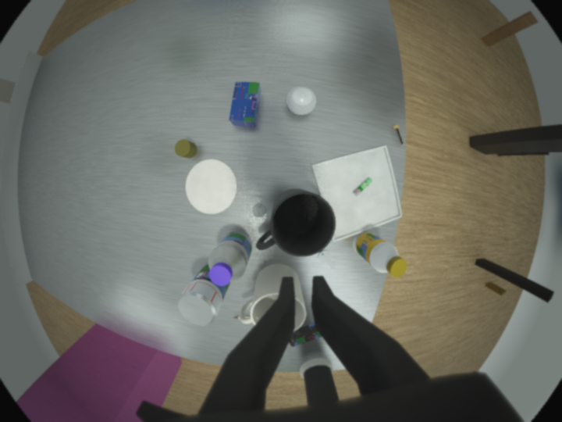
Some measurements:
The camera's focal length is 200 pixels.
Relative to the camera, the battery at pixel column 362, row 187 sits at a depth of 35 cm.
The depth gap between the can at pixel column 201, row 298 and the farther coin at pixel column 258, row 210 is 10 cm.
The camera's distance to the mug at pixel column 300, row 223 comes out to 37 cm.
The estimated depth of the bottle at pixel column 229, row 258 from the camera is 27 cm.
